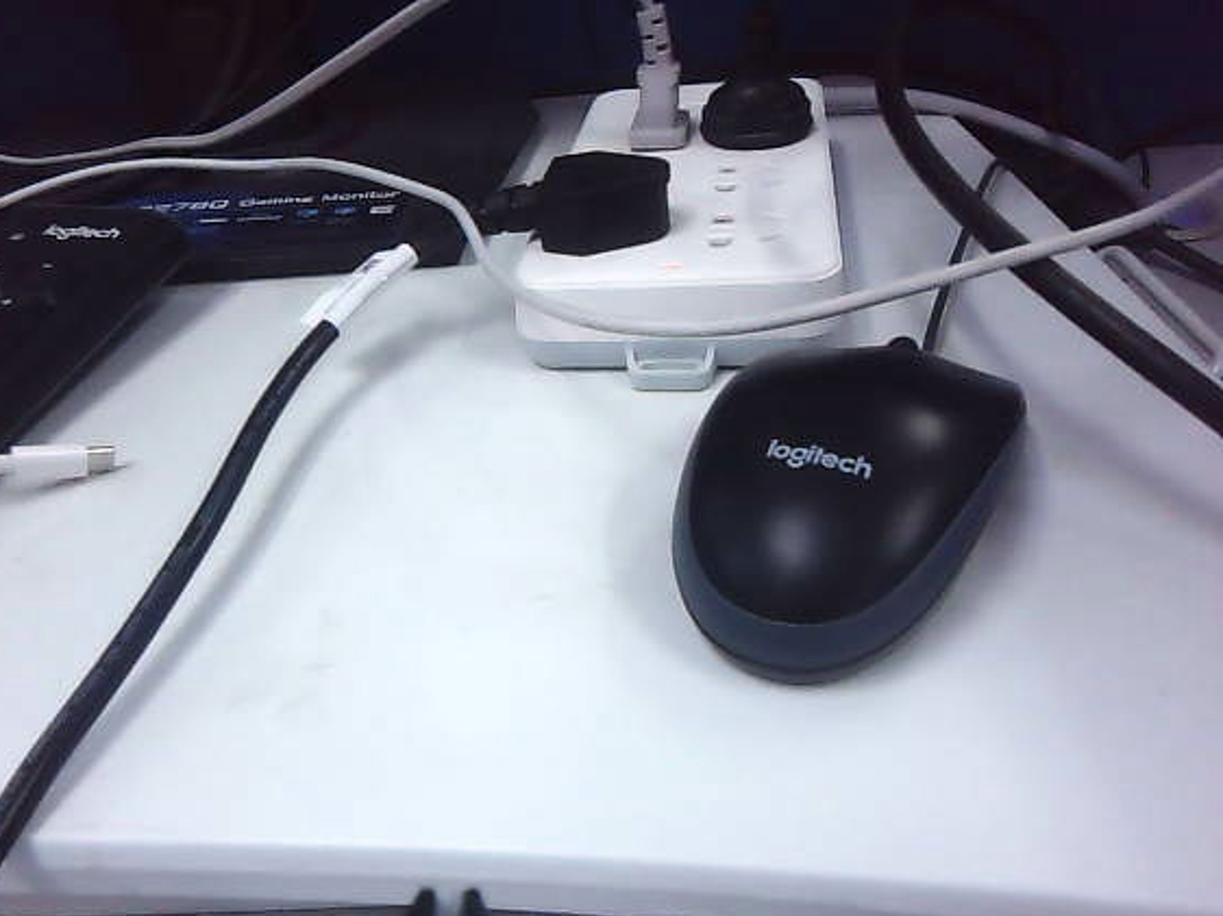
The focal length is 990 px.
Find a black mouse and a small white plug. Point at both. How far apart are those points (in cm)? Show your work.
Black mouse: at (843, 512), depth ≈ 18.7 cm
Small white plug: at (55, 458), depth ≈ 26.5 cm
Difference in the image plane ≈ 18.7 cm
Depth difference = 26.5 − 18.7 = 7.8 cm
Straight-line distance = √(difference in the image plane² + depth difference²) = √(18.7² + 7.8²) = 20.3 cm
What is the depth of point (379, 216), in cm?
37.5
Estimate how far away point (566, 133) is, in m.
0.47
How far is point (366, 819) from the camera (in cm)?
17.6
